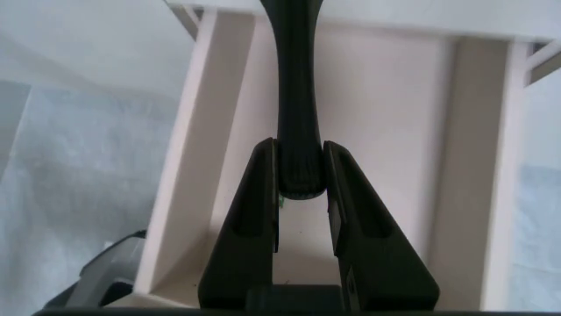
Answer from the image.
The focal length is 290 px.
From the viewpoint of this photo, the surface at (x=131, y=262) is 60.6 centimeters away.
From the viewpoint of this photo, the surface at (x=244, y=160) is 45.4 centimeters away.
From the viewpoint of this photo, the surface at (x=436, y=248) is 39.6 centimeters away.
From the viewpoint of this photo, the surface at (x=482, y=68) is 34.0 centimeters away.
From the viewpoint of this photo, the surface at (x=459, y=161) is 37.1 centimeters away.
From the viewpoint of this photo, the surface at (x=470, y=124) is 35.6 centimeters away.
